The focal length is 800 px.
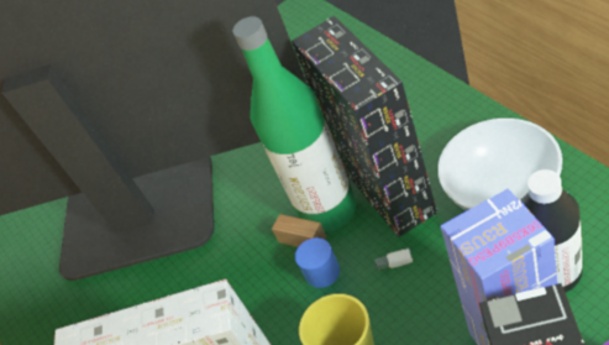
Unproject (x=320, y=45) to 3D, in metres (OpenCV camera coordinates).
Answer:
(0.017, -0.138, 0.868)

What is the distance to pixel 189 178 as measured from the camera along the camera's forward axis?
3.628 feet

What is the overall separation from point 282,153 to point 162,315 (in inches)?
9.84

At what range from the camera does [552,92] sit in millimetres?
1514

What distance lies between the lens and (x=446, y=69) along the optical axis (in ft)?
7.80

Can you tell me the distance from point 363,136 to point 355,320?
19.5 cm

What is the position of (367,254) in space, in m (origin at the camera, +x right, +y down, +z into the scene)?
(0.075, 0.098, 0.951)

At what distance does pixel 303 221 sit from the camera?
38.31 inches

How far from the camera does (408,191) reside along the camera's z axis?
907 mm

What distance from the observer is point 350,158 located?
95.6 cm

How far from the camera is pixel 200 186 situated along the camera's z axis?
1.09 m

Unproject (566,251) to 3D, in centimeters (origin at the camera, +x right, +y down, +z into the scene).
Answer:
(26.1, 7.9, 78.9)

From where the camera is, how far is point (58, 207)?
116.1 centimetres

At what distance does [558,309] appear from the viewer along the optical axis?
611mm
